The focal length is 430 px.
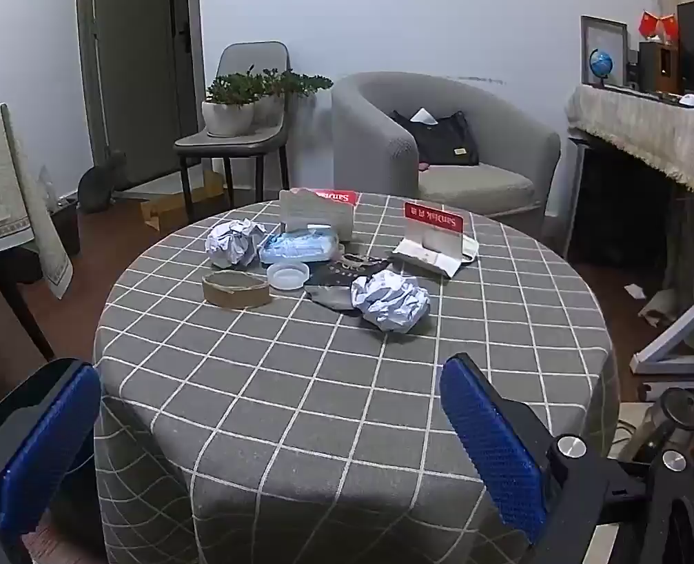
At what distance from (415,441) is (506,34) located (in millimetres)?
1773

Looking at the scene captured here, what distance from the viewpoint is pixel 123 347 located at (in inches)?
11.60

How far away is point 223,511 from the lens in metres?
0.209

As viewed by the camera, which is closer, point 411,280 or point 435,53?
point 411,280

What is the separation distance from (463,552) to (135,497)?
272mm

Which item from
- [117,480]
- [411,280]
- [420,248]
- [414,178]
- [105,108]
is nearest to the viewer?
[117,480]

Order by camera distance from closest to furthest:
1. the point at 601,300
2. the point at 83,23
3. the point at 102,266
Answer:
the point at 601,300, the point at 102,266, the point at 83,23

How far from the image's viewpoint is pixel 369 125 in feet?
3.614

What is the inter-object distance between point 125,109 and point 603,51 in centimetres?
271.6

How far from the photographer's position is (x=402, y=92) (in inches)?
60.14

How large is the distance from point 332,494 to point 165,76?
298.1 centimetres

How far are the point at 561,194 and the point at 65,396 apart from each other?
1.916m

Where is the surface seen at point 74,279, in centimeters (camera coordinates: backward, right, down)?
(-138.7, -103.7, 1.2)

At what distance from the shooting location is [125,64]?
2162mm

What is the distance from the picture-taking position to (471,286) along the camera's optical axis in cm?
39.8

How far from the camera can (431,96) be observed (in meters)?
1.529

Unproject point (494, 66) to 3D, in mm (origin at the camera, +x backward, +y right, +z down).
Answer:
(-1545, 660, -872)

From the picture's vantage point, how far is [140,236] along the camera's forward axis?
176.1 centimetres

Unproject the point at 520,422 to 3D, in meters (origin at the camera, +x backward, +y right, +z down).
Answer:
(-0.090, 0.042, 0.033)

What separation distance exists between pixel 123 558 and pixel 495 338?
437mm

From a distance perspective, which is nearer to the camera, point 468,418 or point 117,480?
point 468,418

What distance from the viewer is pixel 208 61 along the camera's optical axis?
1.784m
